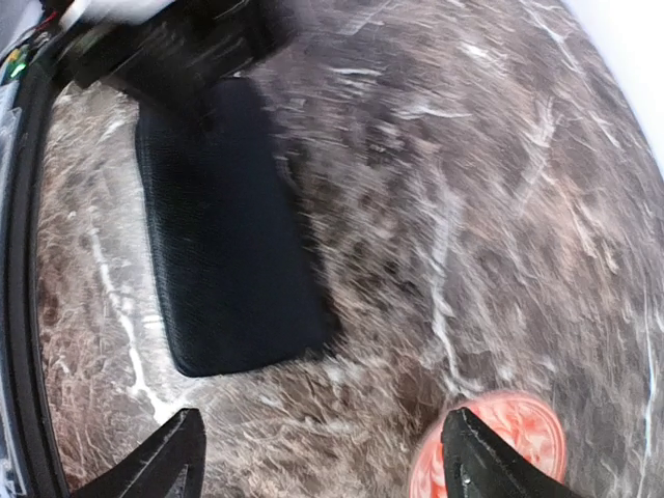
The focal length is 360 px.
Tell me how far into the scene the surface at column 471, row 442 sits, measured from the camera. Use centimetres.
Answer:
Somewhere near 8 cm.
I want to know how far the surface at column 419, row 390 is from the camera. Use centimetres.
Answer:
The camera is 24 cm from the surface at column 419, row 390.
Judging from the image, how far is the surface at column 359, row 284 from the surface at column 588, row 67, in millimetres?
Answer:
approx 430 mm
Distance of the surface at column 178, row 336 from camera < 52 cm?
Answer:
Yes.
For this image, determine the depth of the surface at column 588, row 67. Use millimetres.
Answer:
About 337 mm.
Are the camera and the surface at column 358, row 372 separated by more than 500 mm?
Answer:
No.
